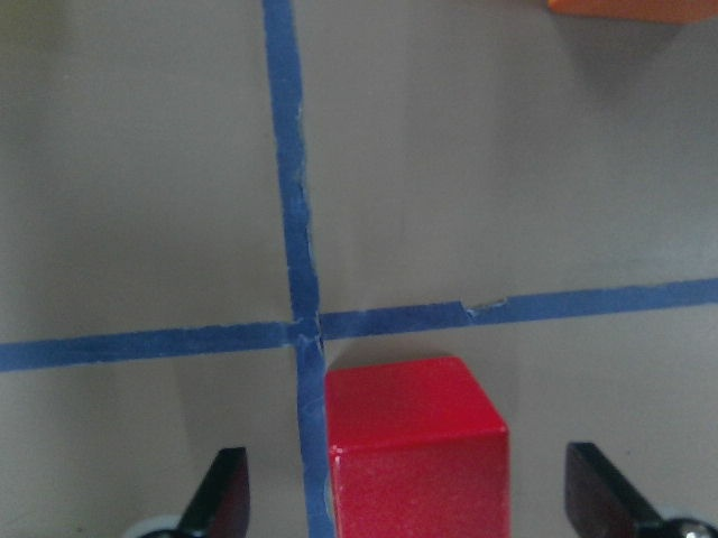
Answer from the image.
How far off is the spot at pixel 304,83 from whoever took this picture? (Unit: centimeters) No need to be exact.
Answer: The camera is 16 cm from the spot at pixel 304,83.
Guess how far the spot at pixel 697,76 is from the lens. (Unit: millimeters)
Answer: Approximately 171 mm.
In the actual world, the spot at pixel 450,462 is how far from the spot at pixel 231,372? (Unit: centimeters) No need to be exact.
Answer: approx 8 cm
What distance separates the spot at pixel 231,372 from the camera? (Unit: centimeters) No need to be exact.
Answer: About 18 cm from the camera.
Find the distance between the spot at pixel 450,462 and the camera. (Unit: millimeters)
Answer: The depth is 143 mm.
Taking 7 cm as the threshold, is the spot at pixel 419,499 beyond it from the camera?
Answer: yes
